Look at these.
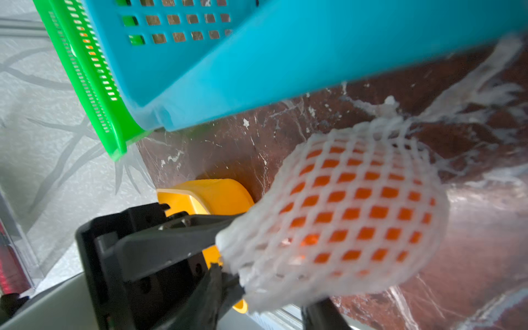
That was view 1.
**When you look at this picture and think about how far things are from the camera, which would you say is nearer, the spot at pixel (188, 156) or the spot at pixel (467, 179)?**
Looks like the spot at pixel (467, 179).

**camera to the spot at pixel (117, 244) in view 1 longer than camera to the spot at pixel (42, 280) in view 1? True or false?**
false

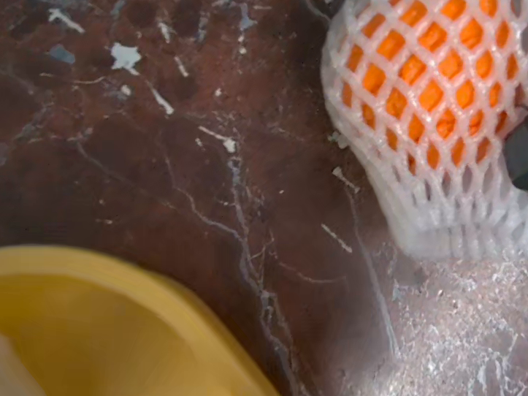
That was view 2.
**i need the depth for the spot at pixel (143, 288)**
Somewhere near 12.5 centimeters.

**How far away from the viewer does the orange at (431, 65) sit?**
Its depth is about 13.6 centimeters.

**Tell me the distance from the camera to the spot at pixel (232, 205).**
Looks like 19.1 centimeters.

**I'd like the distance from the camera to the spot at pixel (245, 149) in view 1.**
Maybe 22.3 centimeters.

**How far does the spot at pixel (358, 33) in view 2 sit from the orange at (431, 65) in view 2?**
Around 2.5 centimeters.

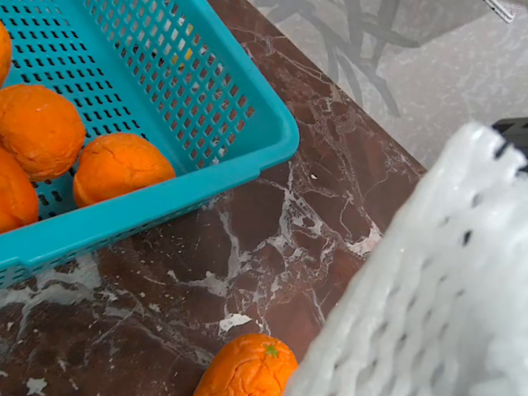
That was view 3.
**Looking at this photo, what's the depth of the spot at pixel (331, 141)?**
The camera is 50.7 centimeters from the spot at pixel (331, 141).

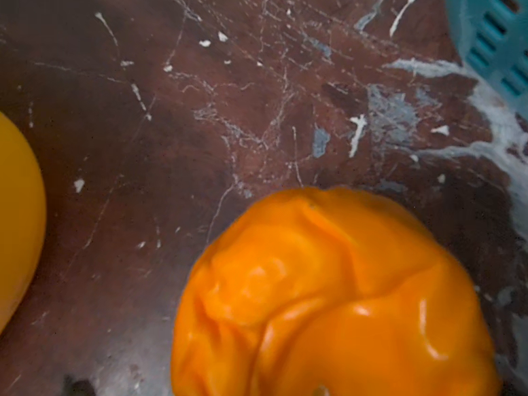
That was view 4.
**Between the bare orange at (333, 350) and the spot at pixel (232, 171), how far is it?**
roughly 7.1 centimeters

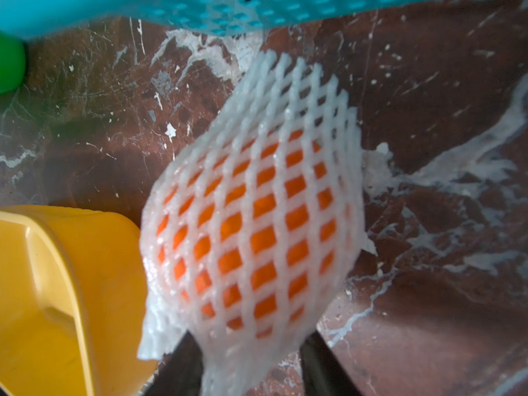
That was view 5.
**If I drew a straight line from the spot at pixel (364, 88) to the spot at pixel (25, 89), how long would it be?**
~32.9 centimeters

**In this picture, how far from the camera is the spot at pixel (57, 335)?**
The camera is 23.8 centimeters from the spot at pixel (57, 335).

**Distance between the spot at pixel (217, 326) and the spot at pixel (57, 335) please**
Close to 29.4 centimeters.

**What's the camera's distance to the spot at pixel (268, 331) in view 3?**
Looks like 30.7 centimeters.

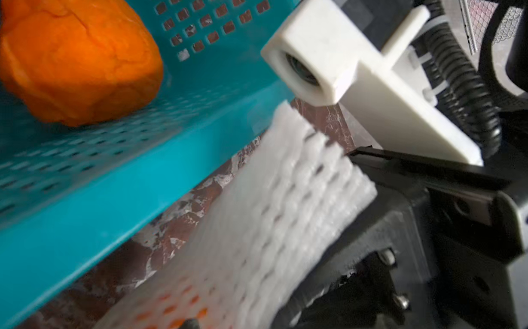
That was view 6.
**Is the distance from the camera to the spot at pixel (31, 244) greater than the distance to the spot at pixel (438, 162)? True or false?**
false

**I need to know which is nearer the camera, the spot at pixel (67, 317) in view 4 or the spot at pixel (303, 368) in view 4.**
The spot at pixel (303, 368) in view 4 sits closer.

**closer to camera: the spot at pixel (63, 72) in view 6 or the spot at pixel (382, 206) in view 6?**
Pretty sure it's the spot at pixel (382, 206) in view 6.

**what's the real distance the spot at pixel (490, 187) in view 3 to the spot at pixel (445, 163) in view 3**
It comes to 1.0 centimeters.

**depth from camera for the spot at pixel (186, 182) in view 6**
I'd estimate 9.5 centimeters.

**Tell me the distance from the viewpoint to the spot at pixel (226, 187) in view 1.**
23.0 centimeters from the camera.

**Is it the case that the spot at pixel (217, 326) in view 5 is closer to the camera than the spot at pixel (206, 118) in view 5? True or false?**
true

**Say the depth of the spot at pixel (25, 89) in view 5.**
Looks like 22.5 centimeters.

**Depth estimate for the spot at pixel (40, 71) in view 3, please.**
About 35.3 centimeters from the camera.

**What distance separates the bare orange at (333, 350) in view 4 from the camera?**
8.4 centimeters or so.

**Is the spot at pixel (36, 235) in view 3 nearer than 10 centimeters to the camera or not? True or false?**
false

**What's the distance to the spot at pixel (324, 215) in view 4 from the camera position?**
8.5 centimeters, roughly.

